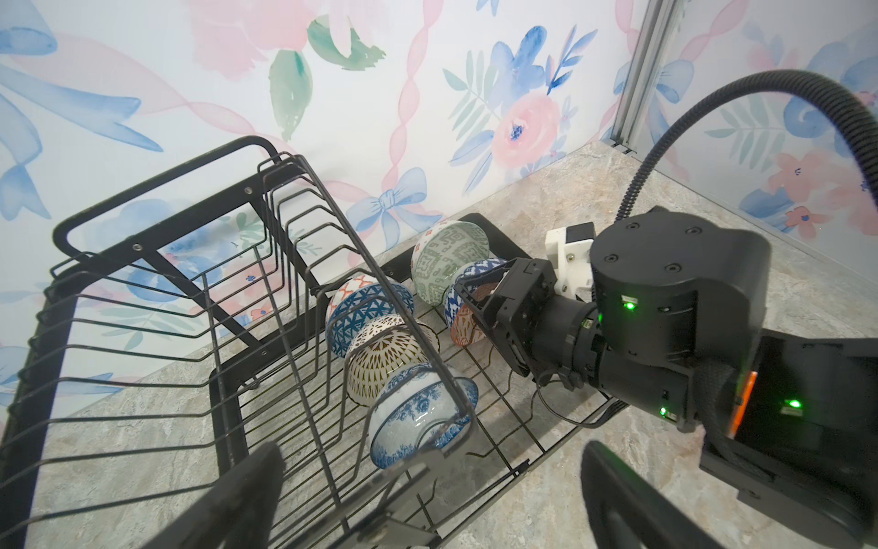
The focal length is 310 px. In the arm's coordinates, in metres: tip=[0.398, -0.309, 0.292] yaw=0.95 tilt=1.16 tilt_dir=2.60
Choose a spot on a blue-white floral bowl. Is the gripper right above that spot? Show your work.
Blue-white floral bowl: pixel (409, 416)
Spot straight below the gripper: (476, 524)
Offset right in the image ~ -0.045 m
Offset up in the image ~ 0.064 m
Image right, in the arm's axes = (cos(yaw), sin(yaw)) = (cos(0.95), sin(0.95)) = (0.582, 0.813)
Image up, in the arm's axes = (-sin(yaw), cos(yaw)) = (-0.813, 0.582)
Move = offset right * image right + offset up * image up = -0.045 * (0.582, 0.813) + 0.064 * (-0.813, 0.582) = (-0.078, 0.001) m
New position = tip + move = (0.398, -0.309) + (-0.078, 0.001) = (0.320, -0.308) m
Distance to move = sqrt((-0.078)**2 + 0.001**2) = 0.078 m
Lined up (within 0.02 m)? 0.078 >= 0.02, so no
